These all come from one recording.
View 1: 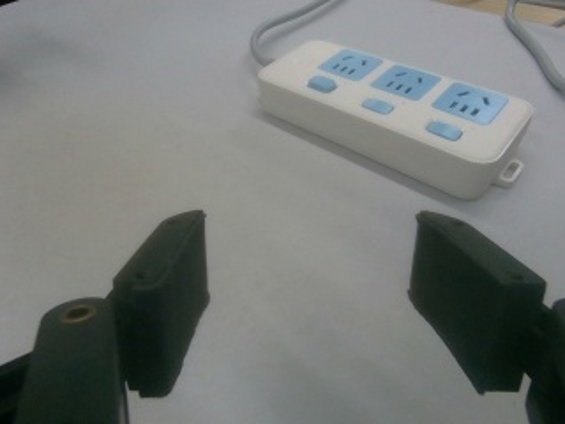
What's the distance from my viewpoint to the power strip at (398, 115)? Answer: Roughly 0.225 meters
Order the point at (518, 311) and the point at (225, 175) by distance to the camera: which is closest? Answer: The point at (518, 311)
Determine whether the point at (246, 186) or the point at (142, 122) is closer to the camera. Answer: The point at (246, 186)
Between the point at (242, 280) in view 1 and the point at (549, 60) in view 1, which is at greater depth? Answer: The point at (549, 60) in view 1
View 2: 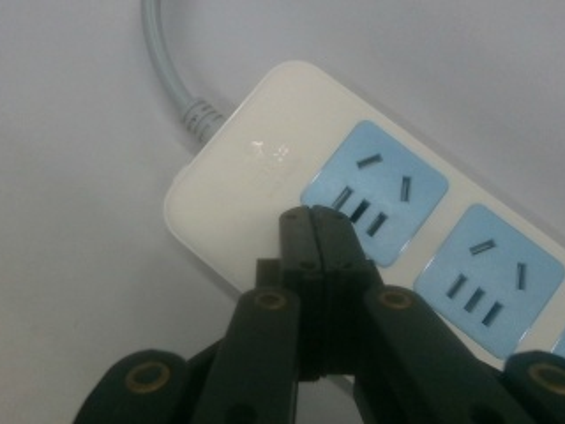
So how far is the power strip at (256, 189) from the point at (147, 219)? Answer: Roughly 0.053 meters
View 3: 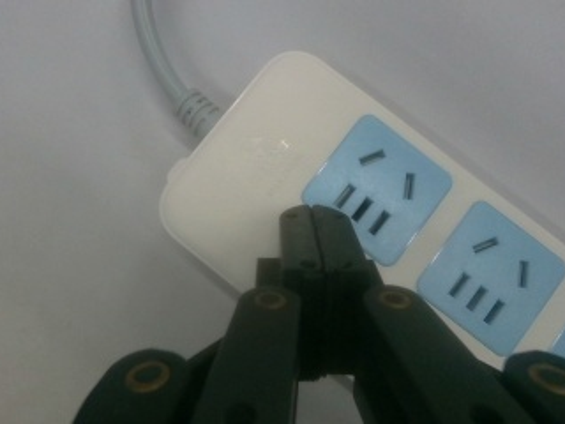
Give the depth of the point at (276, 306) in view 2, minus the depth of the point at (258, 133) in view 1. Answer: -0.203 meters
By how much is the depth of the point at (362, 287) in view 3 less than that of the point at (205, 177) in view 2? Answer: 0.043 meters
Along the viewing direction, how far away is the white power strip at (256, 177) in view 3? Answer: Roughly 0.114 meters
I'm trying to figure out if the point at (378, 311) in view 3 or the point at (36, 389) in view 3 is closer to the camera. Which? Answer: The point at (378, 311) in view 3
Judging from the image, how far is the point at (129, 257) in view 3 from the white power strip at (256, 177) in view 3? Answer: Roughly 0.061 meters
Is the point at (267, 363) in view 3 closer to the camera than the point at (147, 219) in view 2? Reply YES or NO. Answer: YES
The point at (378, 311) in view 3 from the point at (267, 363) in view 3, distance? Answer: Roughly 0.023 meters
